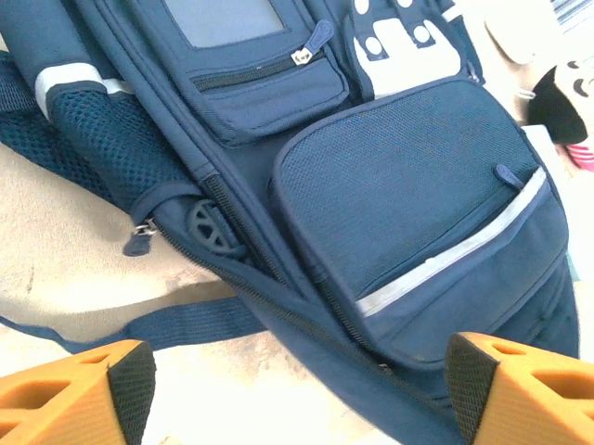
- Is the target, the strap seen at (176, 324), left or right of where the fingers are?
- left
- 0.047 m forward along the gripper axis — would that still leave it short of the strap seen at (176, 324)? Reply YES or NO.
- YES
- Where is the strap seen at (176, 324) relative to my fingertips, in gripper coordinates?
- 0.073 m to the left, 0.077 m down, 0.097 m forward
